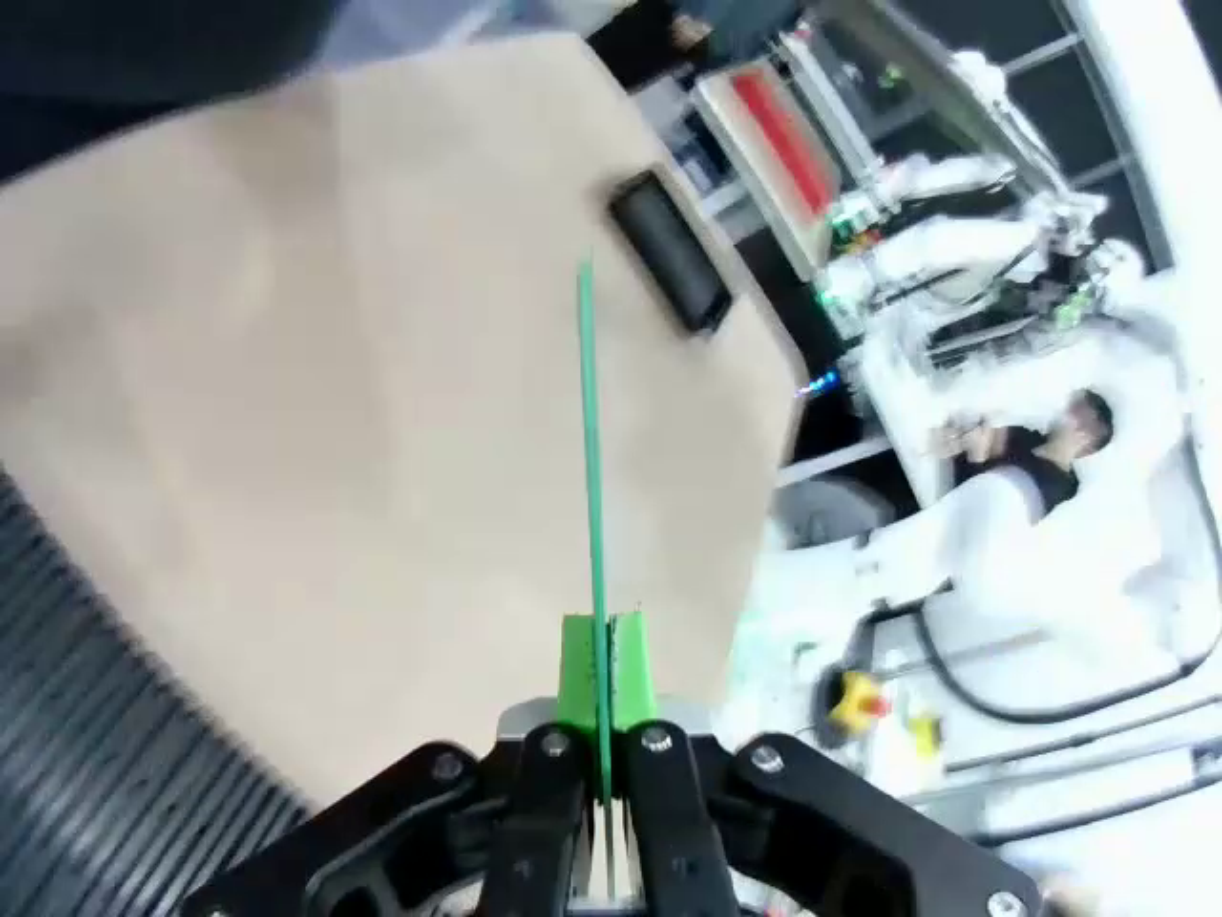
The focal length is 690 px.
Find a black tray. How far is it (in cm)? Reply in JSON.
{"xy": [669, 253], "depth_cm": 73.5}
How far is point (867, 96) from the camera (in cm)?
381.7
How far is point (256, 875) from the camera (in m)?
0.073
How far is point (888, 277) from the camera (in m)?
1.794
